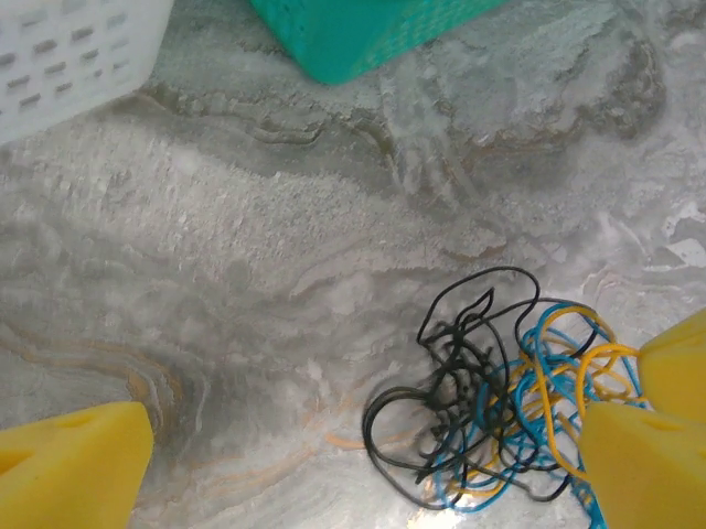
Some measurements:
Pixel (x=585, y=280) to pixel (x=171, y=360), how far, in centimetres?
21.5 cm or so.
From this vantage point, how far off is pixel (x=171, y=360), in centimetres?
I'd estimate 16.5 cm.
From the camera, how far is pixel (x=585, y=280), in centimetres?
Looks like 24.2 cm.
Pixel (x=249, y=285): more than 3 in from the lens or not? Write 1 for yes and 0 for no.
1
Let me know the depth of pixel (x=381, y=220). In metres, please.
Roughly 0.211 m.
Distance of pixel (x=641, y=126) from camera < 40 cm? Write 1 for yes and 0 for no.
1
